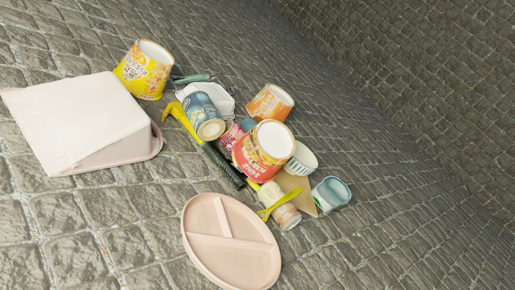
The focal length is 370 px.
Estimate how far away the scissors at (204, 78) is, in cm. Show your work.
Edges: (173, 78), (228, 73)
True span across the view ≈ 16.6 cm
Span in pixels = √((228 − 173)² + (78 − 73)²) = 55 px
Distance from the camera = focal length × true span ÷ span in pixels = 370 × 16.6 ÷ 55 = 111.7 cm
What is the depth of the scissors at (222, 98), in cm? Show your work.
Edges: (208, 82), (232, 119)
True span across the view ≈ 14.9 cm
Span in pixels = √((232 − 208)² + (119 − 82)²) = 44 px
Distance from the camera = focal length × true span ÷ span in pixels = 370 × 14.9 ÷ 44 = 125.3 cm
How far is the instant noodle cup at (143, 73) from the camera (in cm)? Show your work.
Edges: (164, 47), (130, 92)
True span across the view ≈ 14.6 cm
Span in pixels = √((164 − 130)² + (92 − 47)²) = 56 px
Distance from the camera = focal length × true span ÷ span in pixels = 370 × 14.6 ÷ 56 = 96.5 cm
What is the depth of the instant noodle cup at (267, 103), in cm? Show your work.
Edges: (285, 91), (257, 121)
True span across the view ≈ 14.6 cm
Span in pixels = √((285 − 257)² + (121 − 91)²) = 41 px
Distance from the camera = focal length × true span ÷ span in pixels = 370 × 14.6 ÷ 41 = 131.8 cm
